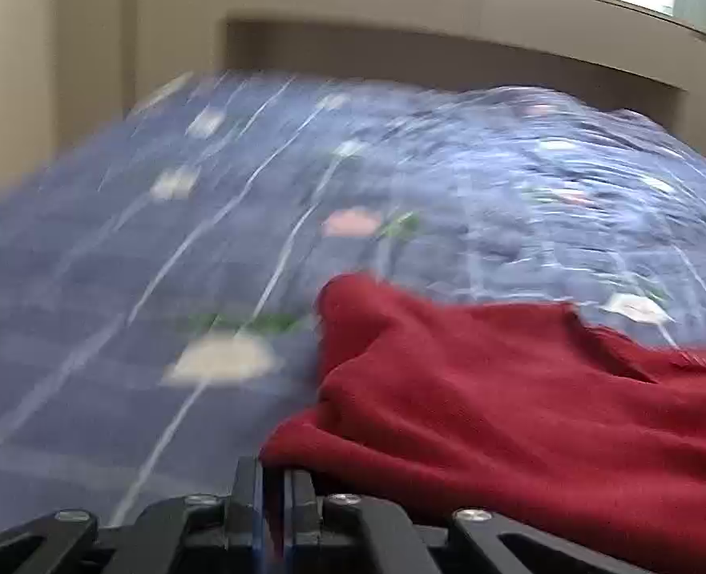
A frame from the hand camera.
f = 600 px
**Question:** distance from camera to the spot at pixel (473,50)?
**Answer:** The spot at pixel (473,50) sits about 165.7 cm away.

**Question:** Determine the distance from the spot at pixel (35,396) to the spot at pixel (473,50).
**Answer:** Roughly 169.0 cm in a straight line.

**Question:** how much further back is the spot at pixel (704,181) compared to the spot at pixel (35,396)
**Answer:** Roughly 54.1 cm.

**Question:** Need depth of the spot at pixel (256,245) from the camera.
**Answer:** It's roughly 39.8 cm from the lens.

